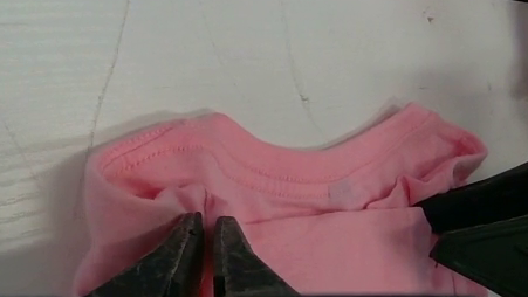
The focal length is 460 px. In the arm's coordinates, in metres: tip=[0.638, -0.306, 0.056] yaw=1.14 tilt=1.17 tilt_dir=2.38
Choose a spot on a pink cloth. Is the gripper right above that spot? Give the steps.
Pink cloth: pixel (297, 201)
Going straight down, the gripper lands at: (167, 229)
Gap right in the picture ≈ 0.062 m
Gap up in the picture ≈ 0.014 m
Picture right, in the arm's axes = (cos(yaw), sin(yaw)) = (cos(1.14), sin(1.14)) = (0.418, 0.909)
Picture up, in the arm's axes = (-sin(yaw), cos(yaw)) = (-0.909, 0.418)
Move = gap right · picture right + gap up · picture up = 0.062 · (0.418, 0.909) + 0.014 · (-0.909, 0.418) = (0.013, 0.062) m
Target = tip + move = (0.638, -0.306) + (0.013, 0.062) = (0.651, -0.244) m
Length of the move = √(0.013² + 0.062²) = 0.063 m
Lined up (within 0.02 m)? 0.063 ≥ 0.02, so no
